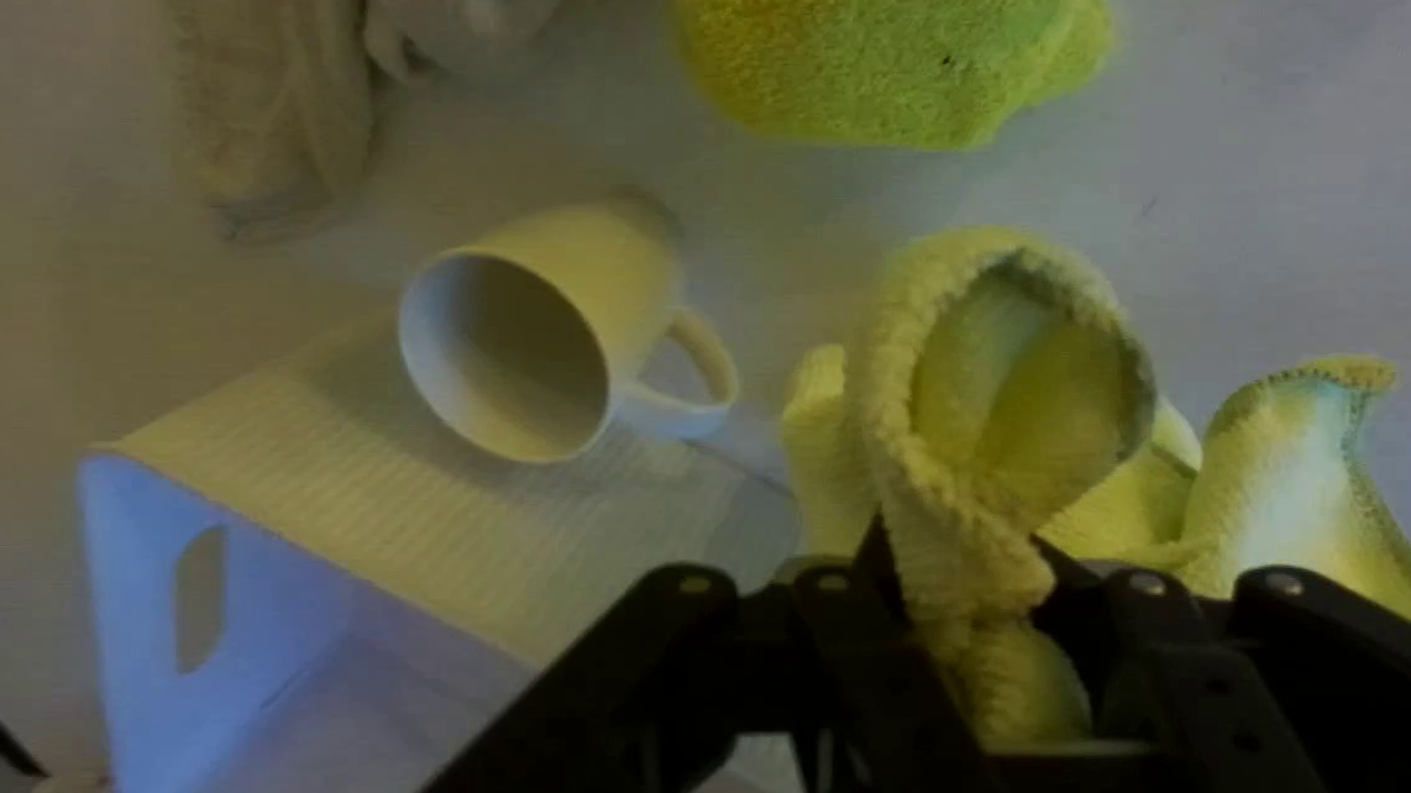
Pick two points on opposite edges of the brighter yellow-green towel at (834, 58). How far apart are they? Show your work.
Physical size ≈ 13.3 cm
Edge pixels: (687, 58), (1103, 58)
Apparent size = 1103 − 687 = 416 px
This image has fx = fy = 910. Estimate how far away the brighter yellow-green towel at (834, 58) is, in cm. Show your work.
Distance from the camera = focal length × physical size / apparent size = 910 × 13.3 / 416 = 29.1 cm
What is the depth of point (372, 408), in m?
0.372
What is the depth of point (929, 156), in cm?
33.8
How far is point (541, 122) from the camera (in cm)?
37.6
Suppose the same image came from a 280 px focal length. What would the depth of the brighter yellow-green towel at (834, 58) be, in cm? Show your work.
Distance from the camera = focal length × physical size / apparent size = 280 × 13.3 / 416 = 9.0 cm
